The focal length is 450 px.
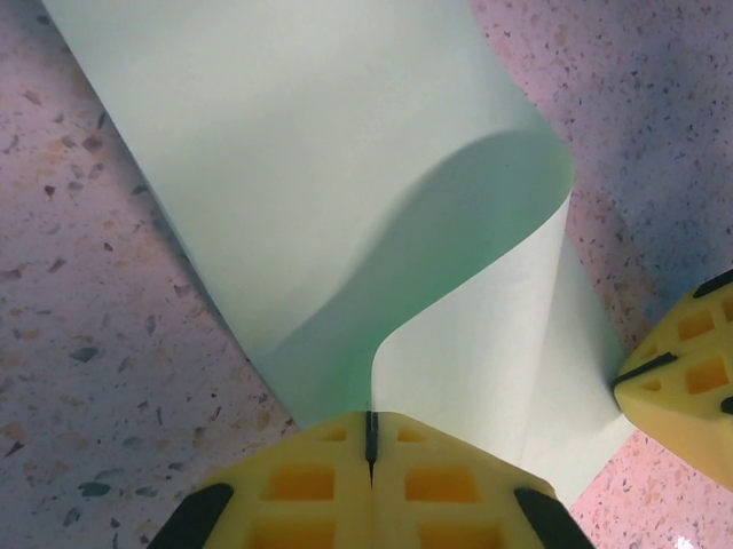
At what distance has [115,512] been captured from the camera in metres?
0.09

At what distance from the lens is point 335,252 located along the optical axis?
104 mm

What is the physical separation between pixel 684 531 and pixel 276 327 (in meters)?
0.16

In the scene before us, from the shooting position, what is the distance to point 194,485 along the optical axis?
0.09 m

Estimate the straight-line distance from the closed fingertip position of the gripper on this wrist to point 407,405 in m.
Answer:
0.01

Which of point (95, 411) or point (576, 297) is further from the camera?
point (576, 297)

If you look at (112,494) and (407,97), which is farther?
(407,97)

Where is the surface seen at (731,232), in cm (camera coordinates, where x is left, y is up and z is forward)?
(-13.7, 1.5, 16.6)

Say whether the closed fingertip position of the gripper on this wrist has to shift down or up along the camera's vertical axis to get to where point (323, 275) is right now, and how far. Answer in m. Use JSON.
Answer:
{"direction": "up", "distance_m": 0.034}

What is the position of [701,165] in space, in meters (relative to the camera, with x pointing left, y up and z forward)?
(-0.120, 0.039, 0.158)

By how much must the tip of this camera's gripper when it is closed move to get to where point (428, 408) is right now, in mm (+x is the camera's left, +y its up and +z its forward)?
(-13, 3, 10)

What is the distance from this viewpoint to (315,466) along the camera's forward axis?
68mm

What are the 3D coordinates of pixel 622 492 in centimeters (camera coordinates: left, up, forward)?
(-8.4, -7.1, 14.4)

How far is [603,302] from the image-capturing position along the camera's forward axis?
14.0cm

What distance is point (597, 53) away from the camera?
0.14m

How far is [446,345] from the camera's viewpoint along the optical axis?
105 millimetres

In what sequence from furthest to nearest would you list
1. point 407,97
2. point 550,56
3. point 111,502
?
point 550,56
point 407,97
point 111,502

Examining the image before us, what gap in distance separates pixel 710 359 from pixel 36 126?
0.16 m

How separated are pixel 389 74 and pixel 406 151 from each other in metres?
0.02

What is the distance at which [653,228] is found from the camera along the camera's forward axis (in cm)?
14.9

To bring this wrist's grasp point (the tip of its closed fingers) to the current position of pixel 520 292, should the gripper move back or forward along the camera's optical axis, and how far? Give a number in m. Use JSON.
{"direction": "forward", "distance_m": 0.018}

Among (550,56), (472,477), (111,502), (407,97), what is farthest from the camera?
(550,56)

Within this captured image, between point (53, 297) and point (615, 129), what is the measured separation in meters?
0.16

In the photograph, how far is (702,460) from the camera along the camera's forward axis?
0.12 m

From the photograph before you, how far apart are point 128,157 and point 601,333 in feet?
0.45

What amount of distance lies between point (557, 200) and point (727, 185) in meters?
0.09
